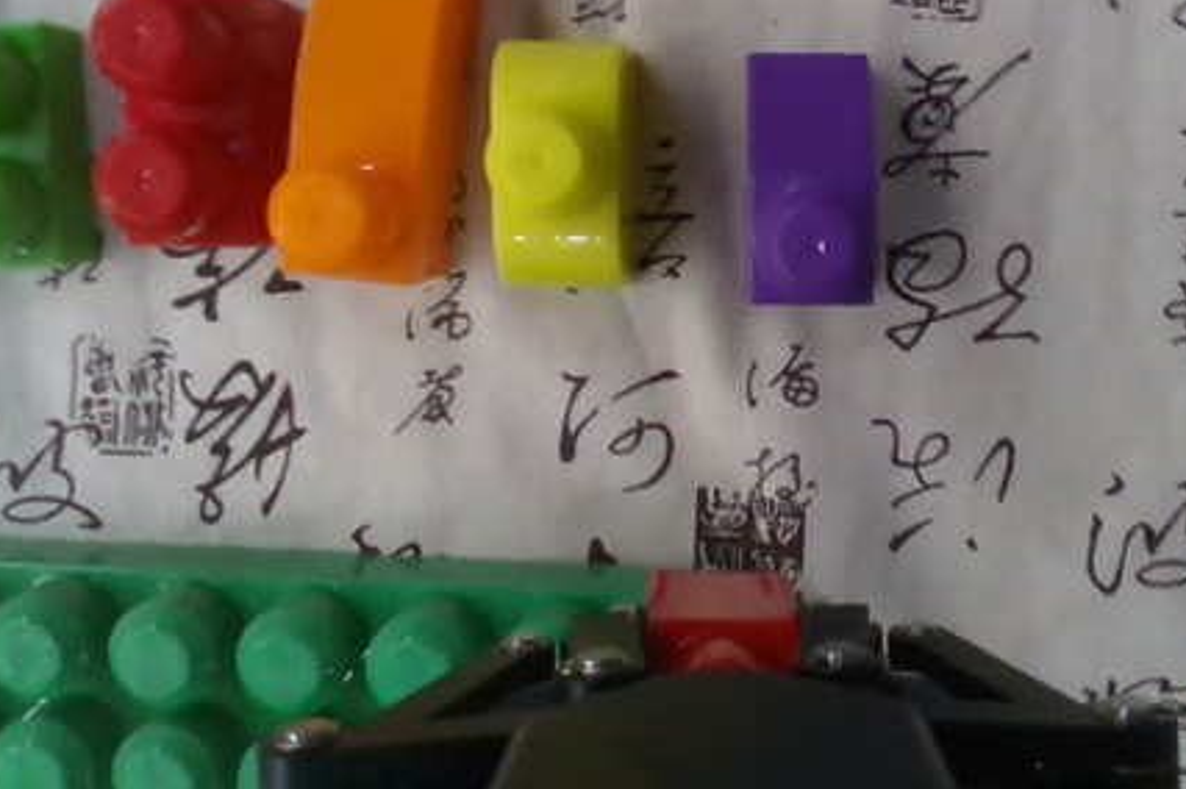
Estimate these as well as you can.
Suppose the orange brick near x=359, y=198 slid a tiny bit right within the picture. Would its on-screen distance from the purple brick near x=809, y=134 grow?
no
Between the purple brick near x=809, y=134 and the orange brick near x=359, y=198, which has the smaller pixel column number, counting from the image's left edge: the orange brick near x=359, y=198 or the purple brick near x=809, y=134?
the orange brick
